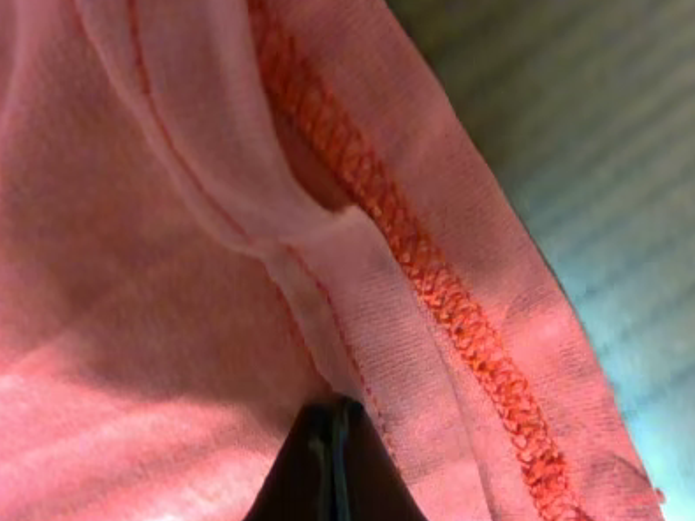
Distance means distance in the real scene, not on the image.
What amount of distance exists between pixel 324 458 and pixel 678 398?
0.202ft

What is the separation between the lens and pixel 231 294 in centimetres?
8.7

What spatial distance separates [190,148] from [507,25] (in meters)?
0.044

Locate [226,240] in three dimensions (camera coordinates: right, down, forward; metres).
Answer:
(-0.018, -0.003, 0.083)

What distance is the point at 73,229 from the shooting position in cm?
8.1

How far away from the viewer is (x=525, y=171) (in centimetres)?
8.0

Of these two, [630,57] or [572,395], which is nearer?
[630,57]

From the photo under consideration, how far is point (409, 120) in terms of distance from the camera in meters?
0.075

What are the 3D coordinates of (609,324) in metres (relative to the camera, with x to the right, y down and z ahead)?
(0.041, 0.010, 0.091)

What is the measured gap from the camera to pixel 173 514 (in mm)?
107

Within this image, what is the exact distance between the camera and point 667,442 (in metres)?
0.101

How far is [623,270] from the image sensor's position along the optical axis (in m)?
0.087

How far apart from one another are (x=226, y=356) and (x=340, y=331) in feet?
0.061

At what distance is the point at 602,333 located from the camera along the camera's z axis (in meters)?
0.091

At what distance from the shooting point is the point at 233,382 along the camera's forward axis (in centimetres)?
9.3

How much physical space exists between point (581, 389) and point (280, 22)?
7.4 cm

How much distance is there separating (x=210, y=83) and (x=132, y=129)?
0.013 metres

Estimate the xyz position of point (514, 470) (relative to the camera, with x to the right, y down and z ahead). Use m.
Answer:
(0.029, 0.037, 0.102)

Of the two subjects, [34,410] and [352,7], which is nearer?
[352,7]
